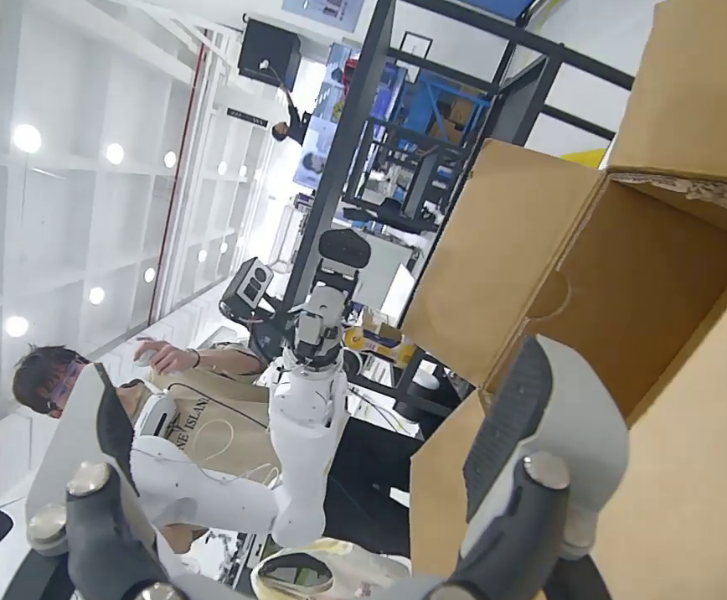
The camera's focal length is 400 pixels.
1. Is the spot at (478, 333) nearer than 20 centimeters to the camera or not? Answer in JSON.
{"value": false}
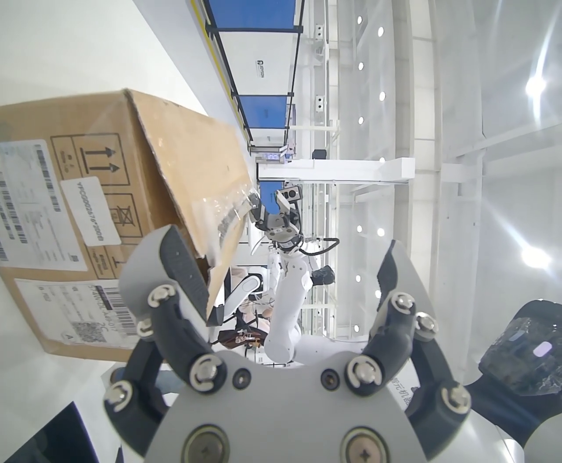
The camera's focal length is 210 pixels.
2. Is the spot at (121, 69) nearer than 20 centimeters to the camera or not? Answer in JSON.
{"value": false}
